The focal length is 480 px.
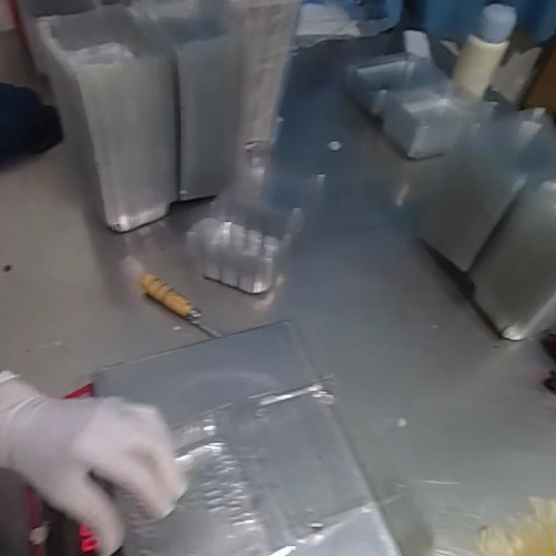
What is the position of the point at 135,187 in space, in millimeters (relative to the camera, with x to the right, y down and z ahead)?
(-197, -125, 666)

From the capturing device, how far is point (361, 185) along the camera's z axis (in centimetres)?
86.9

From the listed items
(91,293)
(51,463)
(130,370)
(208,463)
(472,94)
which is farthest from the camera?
(472,94)

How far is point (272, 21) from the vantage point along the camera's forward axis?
2.346 ft

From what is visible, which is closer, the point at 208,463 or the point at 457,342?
the point at 208,463

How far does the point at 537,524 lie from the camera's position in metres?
0.35

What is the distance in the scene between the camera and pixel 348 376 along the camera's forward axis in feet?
2.07

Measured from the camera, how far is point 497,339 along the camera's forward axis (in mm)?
686

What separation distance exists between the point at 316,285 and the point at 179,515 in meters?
0.39

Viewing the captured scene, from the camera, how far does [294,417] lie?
481mm

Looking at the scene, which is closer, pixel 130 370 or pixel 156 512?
pixel 156 512

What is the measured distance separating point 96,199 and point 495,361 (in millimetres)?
632

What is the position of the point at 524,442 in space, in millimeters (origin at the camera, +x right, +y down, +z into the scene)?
(304, 203, 598)

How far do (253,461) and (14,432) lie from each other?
20.5 centimetres

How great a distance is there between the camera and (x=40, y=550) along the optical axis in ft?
1.45

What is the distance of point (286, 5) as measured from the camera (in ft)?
2.30

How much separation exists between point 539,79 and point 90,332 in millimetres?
1660

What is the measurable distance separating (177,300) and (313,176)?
29.7cm

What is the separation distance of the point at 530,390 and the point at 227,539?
454 millimetres

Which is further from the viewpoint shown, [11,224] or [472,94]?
[472,94]

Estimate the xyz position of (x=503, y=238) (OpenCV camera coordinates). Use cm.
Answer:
(29.9, -5.2, 64.5)

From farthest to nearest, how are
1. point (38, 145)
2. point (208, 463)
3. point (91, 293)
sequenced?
point (38, 145) > point (91, 293) > point (208, 463)

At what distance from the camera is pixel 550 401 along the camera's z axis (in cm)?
63.5
